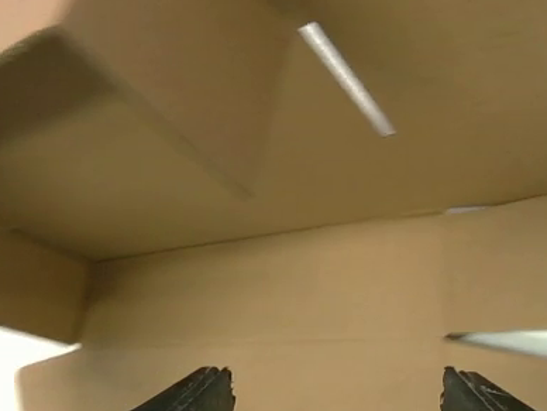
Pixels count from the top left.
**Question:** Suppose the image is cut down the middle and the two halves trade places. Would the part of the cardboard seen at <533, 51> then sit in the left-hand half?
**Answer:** Yes.

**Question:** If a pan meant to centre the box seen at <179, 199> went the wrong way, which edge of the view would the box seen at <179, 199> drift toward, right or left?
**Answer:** Left.

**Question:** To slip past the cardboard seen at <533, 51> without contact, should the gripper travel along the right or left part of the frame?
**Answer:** Left.

